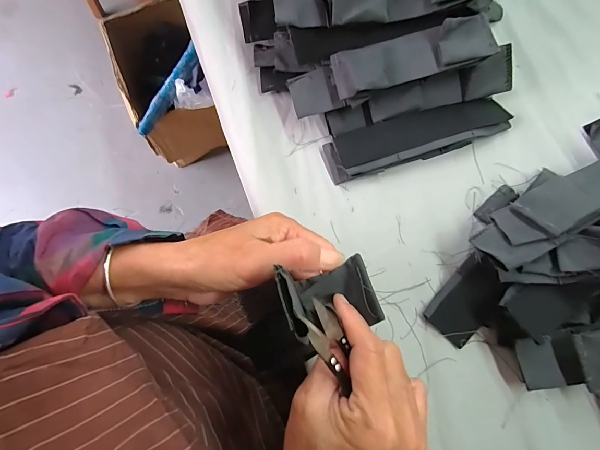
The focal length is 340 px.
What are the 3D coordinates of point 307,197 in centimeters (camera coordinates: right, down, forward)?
(0.8, -2.8, 35.4)

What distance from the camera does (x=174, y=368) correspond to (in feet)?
1.021

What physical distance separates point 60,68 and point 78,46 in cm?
10.6

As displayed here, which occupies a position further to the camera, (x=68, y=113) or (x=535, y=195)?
(x=68, y=113)

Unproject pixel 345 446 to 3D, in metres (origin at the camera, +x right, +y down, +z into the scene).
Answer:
(0.024, 0.114, 0.177)

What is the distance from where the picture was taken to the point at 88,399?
188 millimetres

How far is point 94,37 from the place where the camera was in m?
1.253

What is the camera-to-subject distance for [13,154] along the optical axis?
1.455 meters

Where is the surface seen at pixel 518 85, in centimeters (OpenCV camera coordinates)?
(24.7, -15.7, 38.6)

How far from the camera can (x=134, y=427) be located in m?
0.188

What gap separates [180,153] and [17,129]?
889 mm

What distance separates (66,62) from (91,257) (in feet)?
4.650

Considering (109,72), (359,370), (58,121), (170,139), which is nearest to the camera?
(359,370)

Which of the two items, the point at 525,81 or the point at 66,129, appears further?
the point at 66,129

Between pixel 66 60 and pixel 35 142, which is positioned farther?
pixel 35 142

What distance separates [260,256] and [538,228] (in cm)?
24.1

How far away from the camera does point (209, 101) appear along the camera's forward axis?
88.9 cm

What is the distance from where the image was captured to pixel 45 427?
0.540 feet

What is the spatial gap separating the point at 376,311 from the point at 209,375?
7.77 inches

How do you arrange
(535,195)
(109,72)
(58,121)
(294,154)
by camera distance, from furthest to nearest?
1. (58,121)
2. (109,72)
3. (294,154)
4. (535,195)

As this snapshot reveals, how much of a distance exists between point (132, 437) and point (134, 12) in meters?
1.230

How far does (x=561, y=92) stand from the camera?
1.259ft

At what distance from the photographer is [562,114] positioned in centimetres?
37.7
